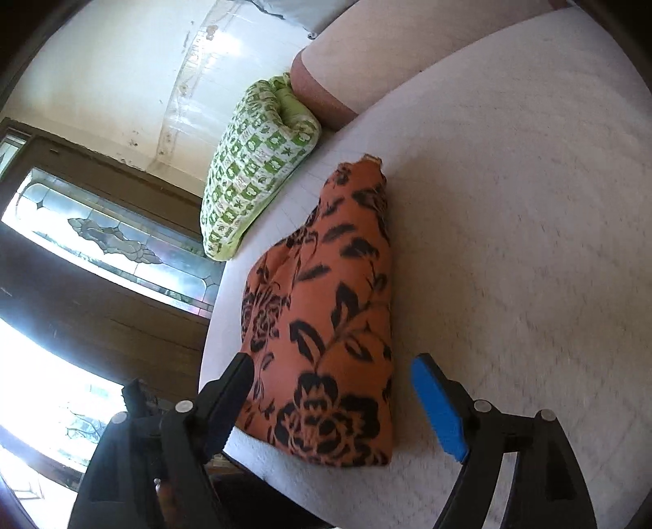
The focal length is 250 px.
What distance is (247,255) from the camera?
620mm

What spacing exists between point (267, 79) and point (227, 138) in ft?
1.176

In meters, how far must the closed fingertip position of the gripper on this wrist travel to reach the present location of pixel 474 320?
0.089

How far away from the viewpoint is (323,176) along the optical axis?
0.452 meters

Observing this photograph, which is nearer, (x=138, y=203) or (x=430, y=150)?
(x=430, y=150)

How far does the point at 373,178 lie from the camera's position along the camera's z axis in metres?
0.240

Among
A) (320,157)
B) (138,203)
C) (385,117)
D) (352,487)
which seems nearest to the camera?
(352,487)

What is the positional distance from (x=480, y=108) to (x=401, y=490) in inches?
14.35

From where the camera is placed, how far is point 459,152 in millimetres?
199

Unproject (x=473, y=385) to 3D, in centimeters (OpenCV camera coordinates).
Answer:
(8.2, 5.7, 11.6)

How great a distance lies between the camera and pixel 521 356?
0.099 m

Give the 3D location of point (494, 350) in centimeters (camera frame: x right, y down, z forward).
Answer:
(9.3, 3.7, 11.4)

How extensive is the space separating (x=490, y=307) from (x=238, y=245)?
75.2cm

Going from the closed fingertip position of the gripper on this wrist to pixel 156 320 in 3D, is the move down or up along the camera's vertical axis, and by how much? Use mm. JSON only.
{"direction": "down", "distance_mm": 143}

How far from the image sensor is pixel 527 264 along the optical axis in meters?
0.114

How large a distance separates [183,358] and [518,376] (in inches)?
52.67

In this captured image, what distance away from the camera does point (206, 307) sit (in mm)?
1137

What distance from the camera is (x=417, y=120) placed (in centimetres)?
28.6

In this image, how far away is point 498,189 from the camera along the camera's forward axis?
150 millimetres

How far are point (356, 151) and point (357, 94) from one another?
232mm

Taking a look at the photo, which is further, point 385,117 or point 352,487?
point 385,117

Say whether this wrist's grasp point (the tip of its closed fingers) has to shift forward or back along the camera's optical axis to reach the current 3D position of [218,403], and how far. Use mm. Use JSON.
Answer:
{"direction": "back", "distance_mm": 56}

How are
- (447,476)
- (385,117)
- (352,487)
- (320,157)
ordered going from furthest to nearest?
1. (320,157)
2. (385,117)
3. (352,487)
4. (447,476)

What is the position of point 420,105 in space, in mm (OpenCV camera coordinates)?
(145, -280, 300)

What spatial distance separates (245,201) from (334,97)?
361mm

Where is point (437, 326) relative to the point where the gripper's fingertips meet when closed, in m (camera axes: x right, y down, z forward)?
(0.071, -0.008, 0.025)

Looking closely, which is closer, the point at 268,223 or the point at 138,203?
the point at 268,223
